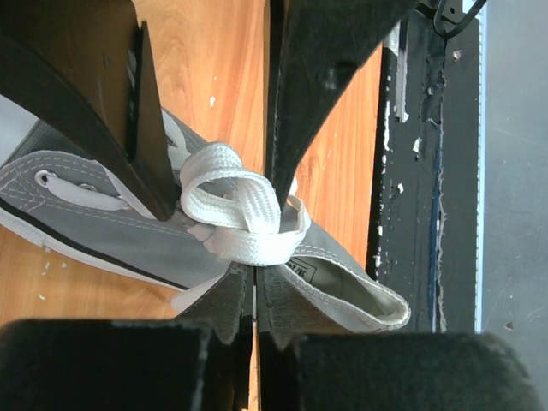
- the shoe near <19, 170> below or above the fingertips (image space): above
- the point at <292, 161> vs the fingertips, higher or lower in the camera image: higher
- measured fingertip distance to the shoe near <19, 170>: 10 centimeters
